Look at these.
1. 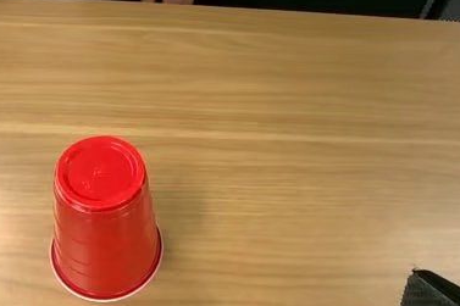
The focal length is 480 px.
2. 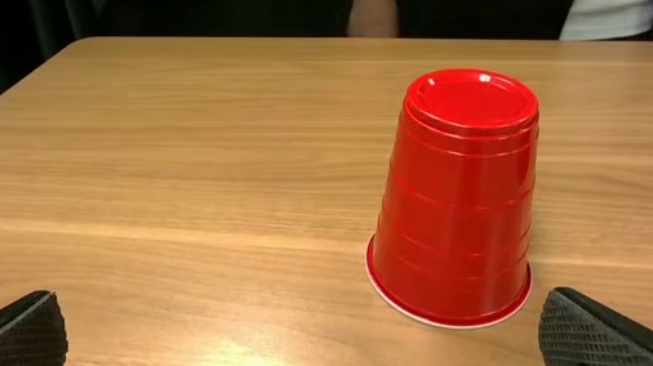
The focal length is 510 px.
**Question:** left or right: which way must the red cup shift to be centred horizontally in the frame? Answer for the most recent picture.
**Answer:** left

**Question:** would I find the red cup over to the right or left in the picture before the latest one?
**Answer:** left

